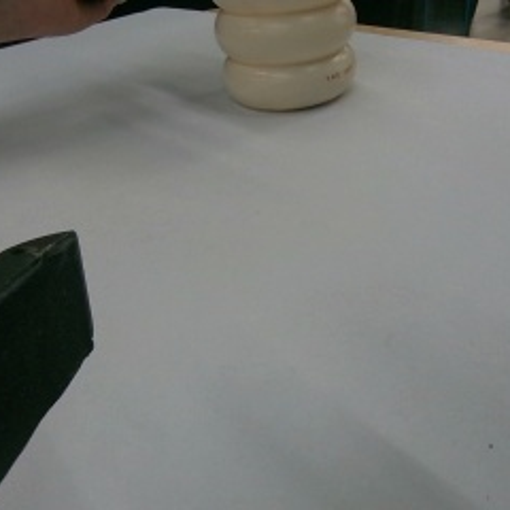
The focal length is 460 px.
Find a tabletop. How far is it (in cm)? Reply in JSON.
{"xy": [313, 319], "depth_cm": 17.6}
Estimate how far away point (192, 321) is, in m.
0.181
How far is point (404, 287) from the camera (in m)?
0.185
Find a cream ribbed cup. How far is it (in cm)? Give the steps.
Pixel: (285, 54)
Endpoints: (226, 55), (353, 55)
Apparent size = 353 - 226 = 127 px
Actual size ≈ 9.2 cm
Depth = focal length * actual size / apparent size = 460 * 9.2 / 127 = 33.3 cm
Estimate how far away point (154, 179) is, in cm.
27.6
